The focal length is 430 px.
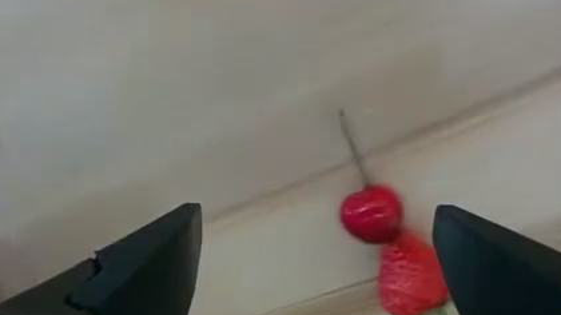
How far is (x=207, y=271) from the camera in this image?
214mm

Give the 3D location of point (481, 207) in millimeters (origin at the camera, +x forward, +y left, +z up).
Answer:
(195, -91, -23)

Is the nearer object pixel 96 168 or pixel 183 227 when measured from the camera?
pixel 183 227

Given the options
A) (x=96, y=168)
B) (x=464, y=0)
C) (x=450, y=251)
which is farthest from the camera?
(x=96, y=168)

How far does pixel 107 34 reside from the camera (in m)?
0.18

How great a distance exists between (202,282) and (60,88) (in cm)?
11.2

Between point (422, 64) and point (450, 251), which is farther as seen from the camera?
point (422, 64)

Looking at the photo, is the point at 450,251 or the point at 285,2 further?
the point at 285,2

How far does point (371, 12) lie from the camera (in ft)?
0.56

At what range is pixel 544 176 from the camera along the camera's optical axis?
0.623ft

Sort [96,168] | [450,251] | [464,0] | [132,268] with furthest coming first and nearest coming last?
[96,168]
[464,0]
[450,251]
[132,268]

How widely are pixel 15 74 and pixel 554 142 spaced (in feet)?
0.77

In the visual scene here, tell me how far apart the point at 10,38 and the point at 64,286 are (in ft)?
0.52

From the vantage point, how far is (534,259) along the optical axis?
7.5 cm

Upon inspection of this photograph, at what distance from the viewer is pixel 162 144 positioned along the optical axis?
193 mm

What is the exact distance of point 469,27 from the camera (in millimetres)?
170

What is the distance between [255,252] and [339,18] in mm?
114

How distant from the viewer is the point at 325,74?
0.588 feet

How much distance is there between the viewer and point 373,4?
169 mm

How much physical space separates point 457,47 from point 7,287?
0.25 metres

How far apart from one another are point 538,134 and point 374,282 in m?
0.10

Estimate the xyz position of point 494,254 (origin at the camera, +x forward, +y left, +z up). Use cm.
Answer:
(8.1, -4.0, -1.8)

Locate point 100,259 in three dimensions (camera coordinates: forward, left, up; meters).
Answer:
(0.073, 0.030, -0.017)
